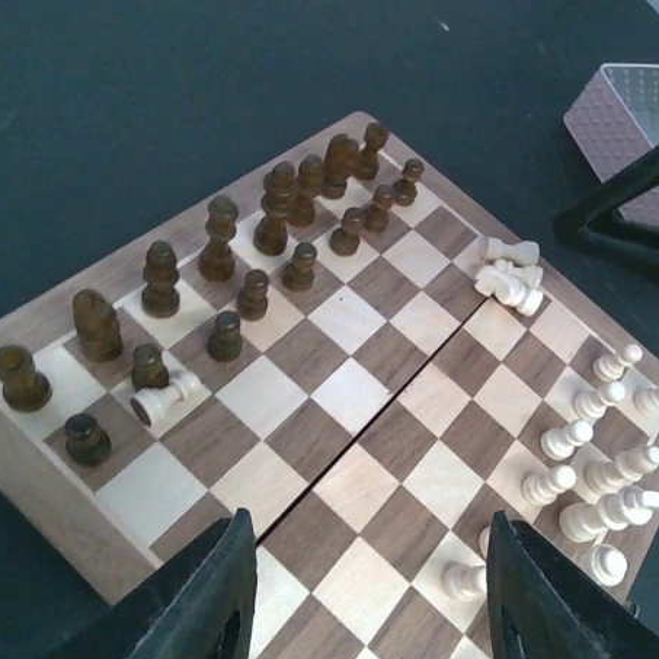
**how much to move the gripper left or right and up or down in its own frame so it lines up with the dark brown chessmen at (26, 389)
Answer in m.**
left: 0.132m and down: 0.034m

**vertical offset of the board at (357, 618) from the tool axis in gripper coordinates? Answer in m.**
down: 0.122m

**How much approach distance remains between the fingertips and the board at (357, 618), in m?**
0.086m

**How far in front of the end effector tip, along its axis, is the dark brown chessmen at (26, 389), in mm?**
113mm

